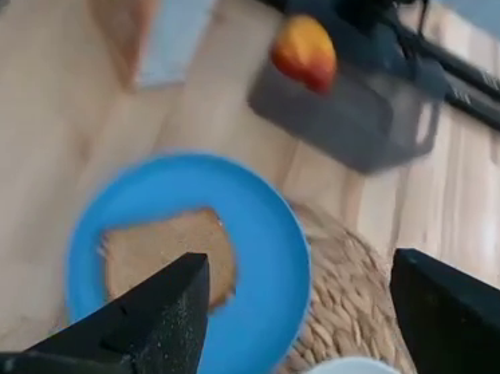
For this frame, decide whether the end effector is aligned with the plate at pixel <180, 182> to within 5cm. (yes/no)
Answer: No
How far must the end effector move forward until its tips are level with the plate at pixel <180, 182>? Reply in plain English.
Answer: Along the gripper's pointing direction, the plate at pixel <180, 182> lies ahead of the fingertips by 25.8cm.
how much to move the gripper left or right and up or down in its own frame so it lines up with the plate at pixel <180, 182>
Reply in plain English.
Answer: To center the plate at pixel <180, 182> on the tool axis, the gripper moves 8.5cm to the left and 7.3cm down.
